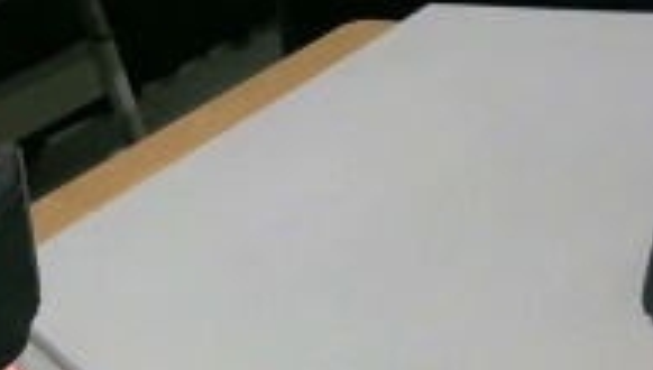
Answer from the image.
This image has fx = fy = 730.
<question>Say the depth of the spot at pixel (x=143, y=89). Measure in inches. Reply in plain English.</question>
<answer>It's roughly 93.9 in from the lens.</answer>
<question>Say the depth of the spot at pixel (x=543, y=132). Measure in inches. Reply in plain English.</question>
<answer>It's roughly 18.0 in from the lens.</answer>
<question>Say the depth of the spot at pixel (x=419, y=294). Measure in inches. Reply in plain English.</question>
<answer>It's roughly 13.5 in from the lens.</answer>
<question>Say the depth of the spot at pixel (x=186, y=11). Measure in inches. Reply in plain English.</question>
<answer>It's roughly 96.7 in from the lens.</answer>
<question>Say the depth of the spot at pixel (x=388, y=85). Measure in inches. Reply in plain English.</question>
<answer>It's roughly 22.1 in from the lens.</answer>
